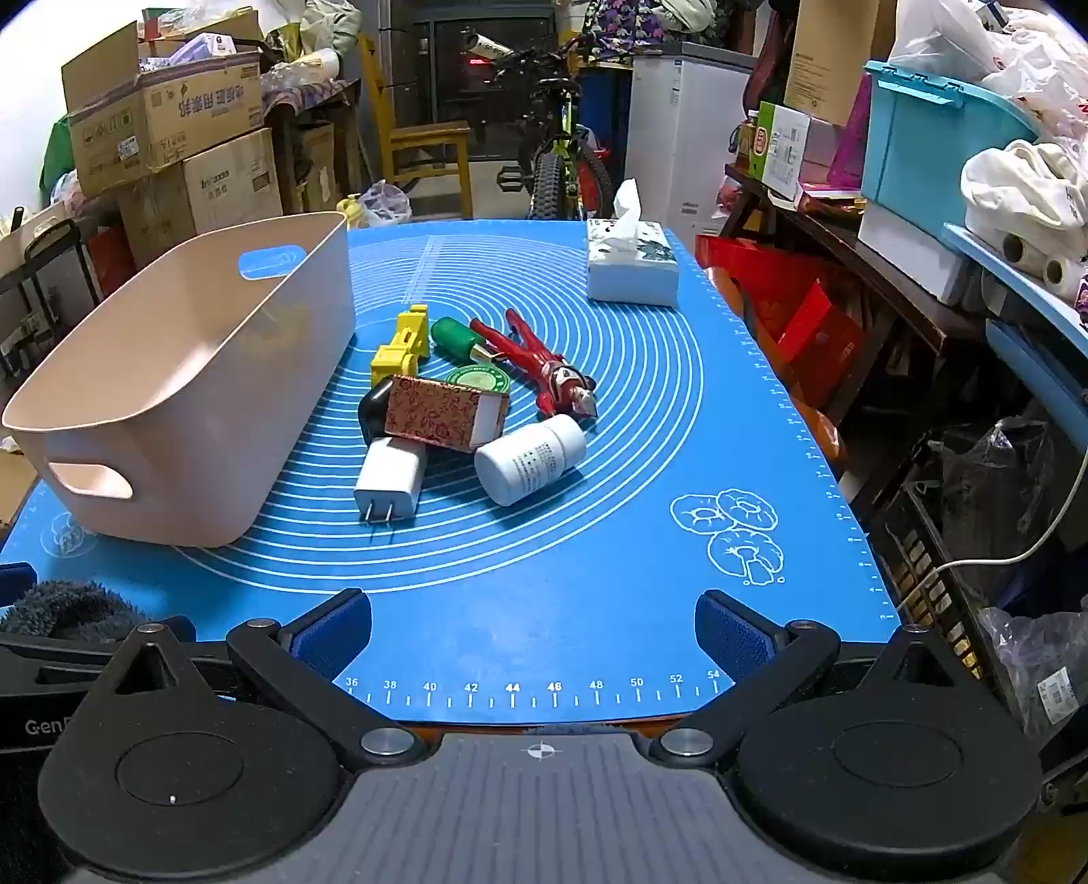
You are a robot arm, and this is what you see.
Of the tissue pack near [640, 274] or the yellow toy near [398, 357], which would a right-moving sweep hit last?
the tissue pack

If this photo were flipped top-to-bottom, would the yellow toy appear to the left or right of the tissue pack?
left

